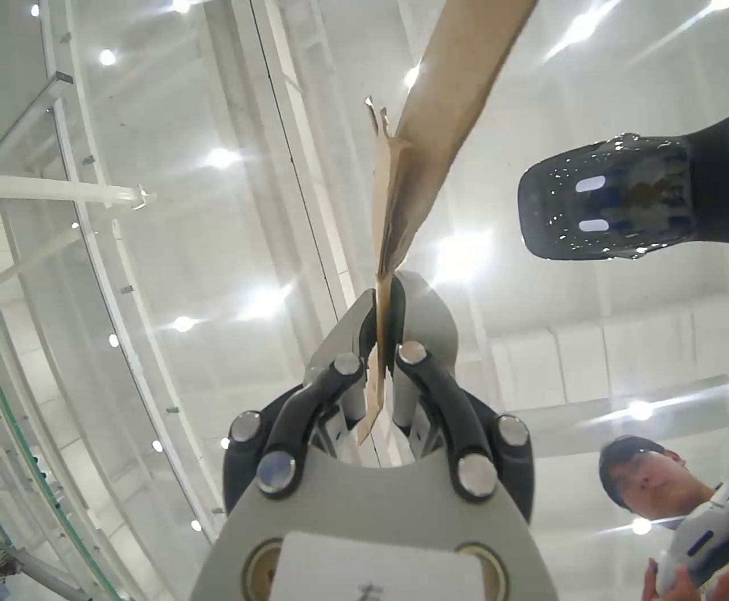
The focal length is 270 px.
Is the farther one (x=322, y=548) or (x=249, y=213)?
(x=249, y=213)

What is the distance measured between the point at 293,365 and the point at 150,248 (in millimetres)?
2706

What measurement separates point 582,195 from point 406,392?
380 mm

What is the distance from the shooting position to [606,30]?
227.3cm

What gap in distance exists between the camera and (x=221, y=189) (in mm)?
3496

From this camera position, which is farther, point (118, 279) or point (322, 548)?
point (118, 279)

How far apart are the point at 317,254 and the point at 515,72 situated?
10.088 ft

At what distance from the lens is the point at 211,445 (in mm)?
3675

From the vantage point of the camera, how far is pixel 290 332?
144.19 inches

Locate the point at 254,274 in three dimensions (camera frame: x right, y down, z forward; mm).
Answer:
(-1684, -224, 3708)

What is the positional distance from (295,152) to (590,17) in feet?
11.124

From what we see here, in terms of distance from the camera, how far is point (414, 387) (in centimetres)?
8.1

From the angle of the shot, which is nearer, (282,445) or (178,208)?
(282,445)

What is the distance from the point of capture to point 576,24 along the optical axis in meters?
2.349

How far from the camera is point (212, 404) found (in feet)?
11.977

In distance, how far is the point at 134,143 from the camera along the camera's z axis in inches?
132.70

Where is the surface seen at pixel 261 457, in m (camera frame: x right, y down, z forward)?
(-0.029, 0.041, 0.065)

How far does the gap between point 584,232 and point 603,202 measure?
0.041m

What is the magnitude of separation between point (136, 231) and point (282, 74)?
2.988 m

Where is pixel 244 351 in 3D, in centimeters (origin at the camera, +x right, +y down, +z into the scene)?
(-182.7, 83.6, 368.5)

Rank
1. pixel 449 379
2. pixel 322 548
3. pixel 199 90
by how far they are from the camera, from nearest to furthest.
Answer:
pixel 322 548 → pixel 449 379 → pixel 199 90

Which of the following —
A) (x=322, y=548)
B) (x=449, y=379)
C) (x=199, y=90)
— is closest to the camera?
(x=322, y=548)

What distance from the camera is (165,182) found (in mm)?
3498
